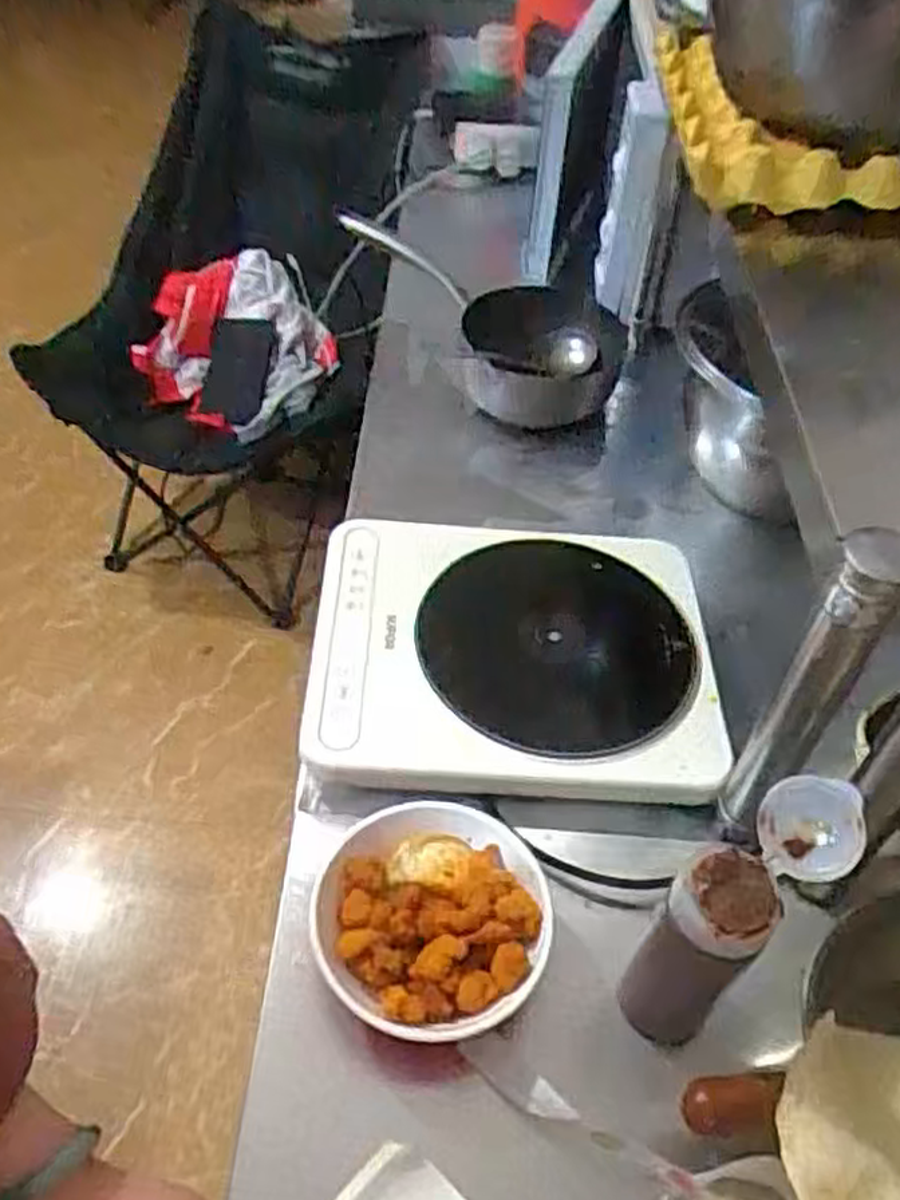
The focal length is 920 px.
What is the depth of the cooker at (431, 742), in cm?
72.2
